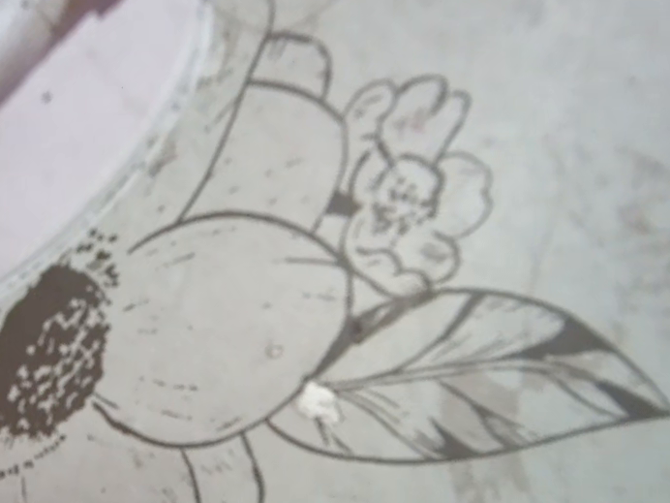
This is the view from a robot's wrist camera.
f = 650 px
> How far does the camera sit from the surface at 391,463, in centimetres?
about 9.5 cm
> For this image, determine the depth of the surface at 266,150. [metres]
about 0.086 m
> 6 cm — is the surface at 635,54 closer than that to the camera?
no
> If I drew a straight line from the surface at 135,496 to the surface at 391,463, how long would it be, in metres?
about 0.035 m
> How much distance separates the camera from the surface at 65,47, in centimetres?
about 6.2 cm
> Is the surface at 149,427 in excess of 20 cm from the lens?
no
